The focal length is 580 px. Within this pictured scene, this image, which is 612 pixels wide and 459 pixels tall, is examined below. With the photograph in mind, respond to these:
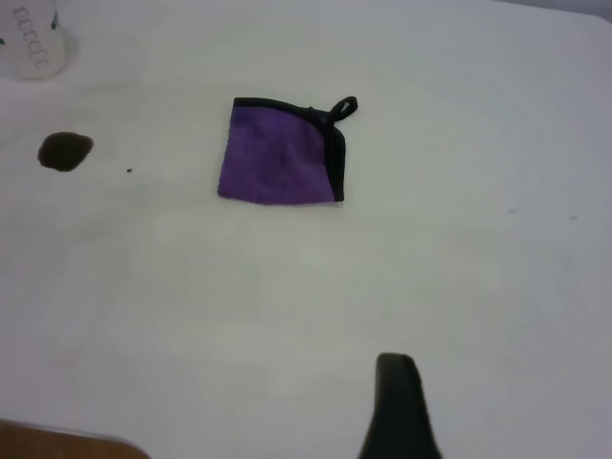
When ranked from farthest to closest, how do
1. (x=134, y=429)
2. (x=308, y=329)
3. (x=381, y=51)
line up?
1. (x=381, y=51)
2. (x=308, y=329)
3. (x=134, y=429)

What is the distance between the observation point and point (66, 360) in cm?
47.2

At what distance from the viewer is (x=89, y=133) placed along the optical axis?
594mm

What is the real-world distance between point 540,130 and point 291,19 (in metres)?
0.312

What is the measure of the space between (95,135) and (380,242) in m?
0.306

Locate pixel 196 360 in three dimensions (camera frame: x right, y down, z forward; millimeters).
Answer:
(-85, 103, 477)

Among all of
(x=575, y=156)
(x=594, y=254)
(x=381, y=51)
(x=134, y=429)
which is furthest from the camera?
(x=381, y=51)

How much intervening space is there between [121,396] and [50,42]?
376 millimetres

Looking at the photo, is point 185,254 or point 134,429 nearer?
point 134,429

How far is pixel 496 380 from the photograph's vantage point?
48.0 cm

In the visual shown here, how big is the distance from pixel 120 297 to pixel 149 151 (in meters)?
0.161

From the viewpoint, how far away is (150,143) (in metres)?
0.591

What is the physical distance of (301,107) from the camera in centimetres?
60.3

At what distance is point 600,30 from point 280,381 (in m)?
0.578

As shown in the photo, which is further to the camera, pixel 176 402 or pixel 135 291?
pixel 135 291

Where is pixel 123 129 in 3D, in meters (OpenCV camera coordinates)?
(-0.181, -0.108, 0.599)

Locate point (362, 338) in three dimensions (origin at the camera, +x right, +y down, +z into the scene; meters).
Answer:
(0.053, 0.089, 0.492)

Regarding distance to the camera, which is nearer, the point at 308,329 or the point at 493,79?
the point at 308,329

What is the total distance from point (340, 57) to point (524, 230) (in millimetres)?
282

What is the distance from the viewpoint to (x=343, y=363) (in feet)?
1.577

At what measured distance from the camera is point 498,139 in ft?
2.015

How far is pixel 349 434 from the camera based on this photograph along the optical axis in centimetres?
45.2

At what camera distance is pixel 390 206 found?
1.851ft
